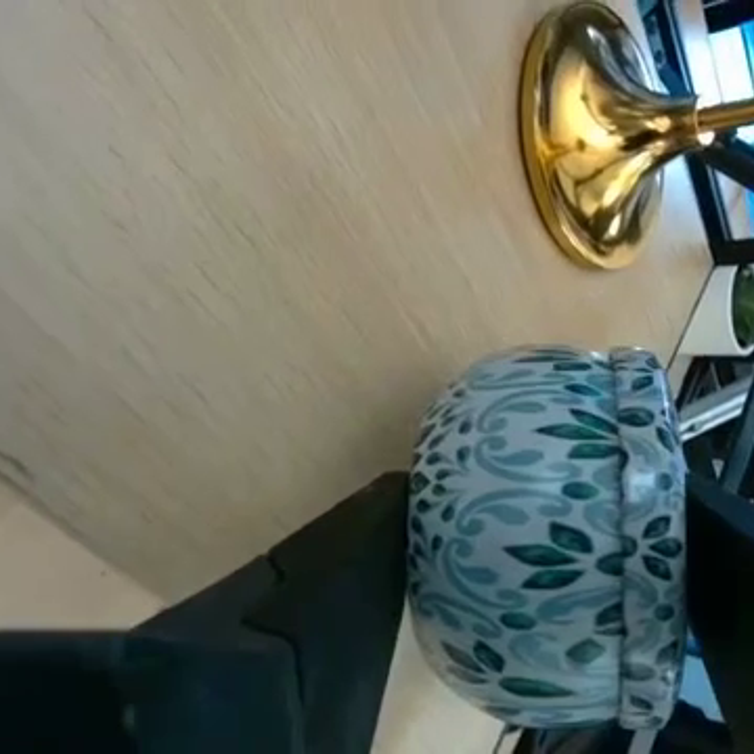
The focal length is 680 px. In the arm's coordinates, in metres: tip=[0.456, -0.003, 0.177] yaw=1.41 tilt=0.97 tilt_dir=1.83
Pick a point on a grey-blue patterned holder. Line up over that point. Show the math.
Grey-blue patterned holder: pixel (545, 533)
Going straight down, the gripper lands at: (390, 484)
Offset right in the image: about -0.020 m, after correcting for the viewing angle (in raw pixels, the point is right of the landing spot)
Offset up in the image: about 0.001 m
Image right, in the arm's axes = (cos(yaw), sin(yaw)) = (cos(1.41), sin(1.41)) = (0.160, 0.987)
Image up, in the arm's axes = (-sin(yaw), cos(yaw)) = (-0.987, 0.160)
Move = offset right * image right + offset up * image up = -0.020 * (0.160, 0.987) + 0.001 * (-0.987, 0.160) = (-0.004, -0.020) m
New position = tip + move = (0.456, -0.003) + (-0.004, -0.020) = (0.452, -0.023) m
Length of the move = sqrt((-0.004)^2 + (-0.020)^2) = 0.02040 m
Already lined up (within 0.02 m)? 0.02040 >= 0.02, so no
